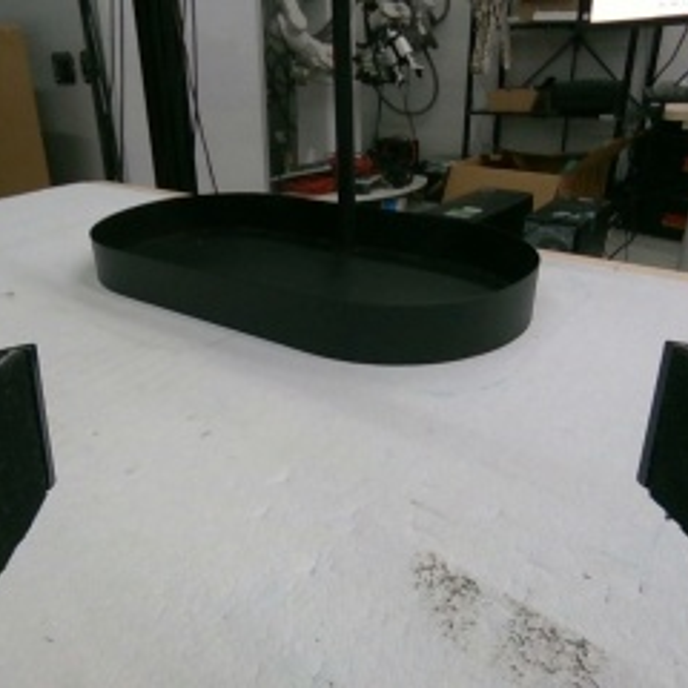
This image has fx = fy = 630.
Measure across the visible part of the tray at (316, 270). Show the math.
Actual size ≈ 25.5 cm
Opposite edges: (94, 246), (535, 299)
Size in pixels = √((535 - 94)² + (299 - 246)²) = 444 px
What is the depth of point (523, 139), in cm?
286.8
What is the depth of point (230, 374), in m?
0.286
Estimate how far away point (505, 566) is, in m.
0.175
